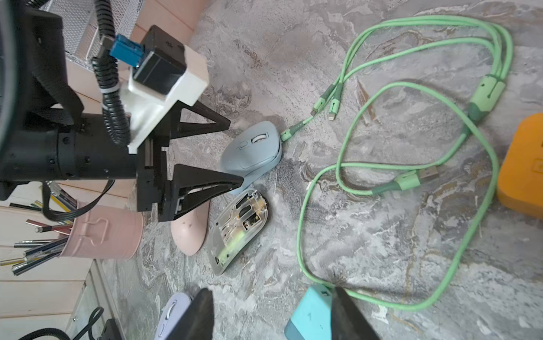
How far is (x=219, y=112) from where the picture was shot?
1.402ft

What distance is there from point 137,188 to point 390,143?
22.1cm

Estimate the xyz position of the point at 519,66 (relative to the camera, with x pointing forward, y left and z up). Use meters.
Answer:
(0.174, -0.178, 0.069)

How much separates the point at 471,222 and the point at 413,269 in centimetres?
5.0

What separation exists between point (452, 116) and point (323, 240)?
0.477 ft

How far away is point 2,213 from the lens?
50.6cm

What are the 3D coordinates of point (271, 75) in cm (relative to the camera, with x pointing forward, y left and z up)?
(35.9, 0.0, 12.8)

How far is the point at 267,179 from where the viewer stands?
31.1 centimetres

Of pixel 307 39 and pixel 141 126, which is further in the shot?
pixel 307 39

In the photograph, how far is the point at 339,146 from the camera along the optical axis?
256 mm

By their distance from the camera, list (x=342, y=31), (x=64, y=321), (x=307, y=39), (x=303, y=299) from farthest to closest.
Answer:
(x=64, y=321), (x=307, y=39), (x=342, y=31), (x=303, y=299)

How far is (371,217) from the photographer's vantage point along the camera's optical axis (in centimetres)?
21.6

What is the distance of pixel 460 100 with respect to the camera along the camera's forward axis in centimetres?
19.4

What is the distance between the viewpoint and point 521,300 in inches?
5.82

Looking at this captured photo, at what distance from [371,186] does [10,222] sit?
2.283 feet

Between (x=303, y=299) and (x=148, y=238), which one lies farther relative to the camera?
(x=148, y=238)

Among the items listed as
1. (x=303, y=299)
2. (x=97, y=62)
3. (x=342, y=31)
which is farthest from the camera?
(x=342, y=31)

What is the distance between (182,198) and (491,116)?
25.9 centimetres

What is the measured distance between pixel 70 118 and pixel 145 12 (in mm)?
495

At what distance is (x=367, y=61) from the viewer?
0.26 meters

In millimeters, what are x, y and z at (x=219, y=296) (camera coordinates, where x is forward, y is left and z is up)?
(315, 65, -144)

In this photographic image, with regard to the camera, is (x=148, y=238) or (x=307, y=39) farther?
(x=148, y=238)

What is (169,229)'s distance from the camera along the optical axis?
0.43m
